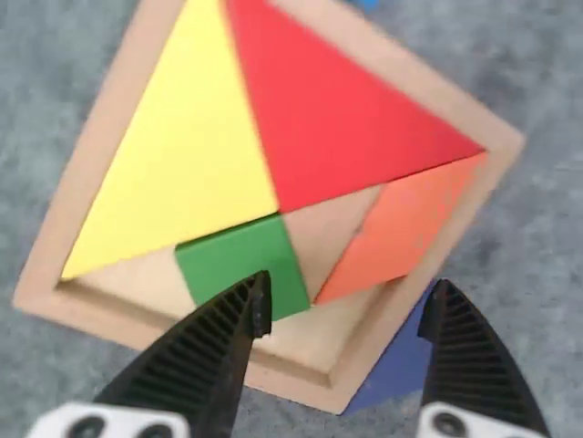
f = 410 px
est. distance the surface at column 257, row 67 to the surface at column 115, row 130: 0.044 m.
depth margin the surface at column 309, row 321 over the surface at column 255, row 195: 0.022 m.
depth at the surface at column 148, row 185: 0.125 m.
the surface at column 285, row 119 to the surface at column 309, row 321 straight line: 0.075 m.
farther target (the surface at column 305, row 222, the surface at column 257, row 67): The surface at column 305, row 222.
the surface at column 115, row 130 depth from viewpoint: 0.117 m.
viewer distance to the surface at column 285, row 119: 0.125 m.
dist the surface at column 148, row 185 to the surface at column 255, row 195: 0.032 m.
